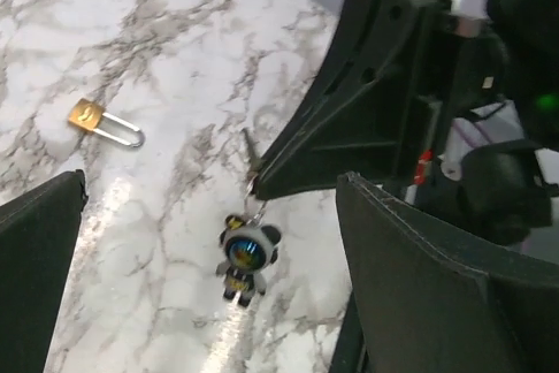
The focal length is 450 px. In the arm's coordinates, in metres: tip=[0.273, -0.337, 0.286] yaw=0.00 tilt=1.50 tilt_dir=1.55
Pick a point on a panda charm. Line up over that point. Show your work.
Panda charm: pixel (250, 243)
Going straight down, the gripper lands at: (108, 335)
Offset right in the picture ≈ 0.044 m
Offset up in the picture ≈ 0.013 m
Picture right, in the arm's axes = (cos(yaw), sin(yaw)) = (cos(0.00), sin(0.00)) = (1.000, 0.000)
Picture up, in the arm's axes = (-sin(yaw), cos(yaw)) = (0.000, 1.000)
Move = offset right × picture right + offset up × picture up = 0.044 × (1.000, 0.000) + 0.013 × (0.000, 1.000) = (0.044, 0.013) m
Target = tip + move = (0.273, -0.337) + (0.044, 0.013) = (0.317, -0.324) m
Length of the move = √(0.044² + 0.013²) = 0.046 m
Lined up to begin with (within 0.02 m)? 0.046 ≥ 0.02, so no
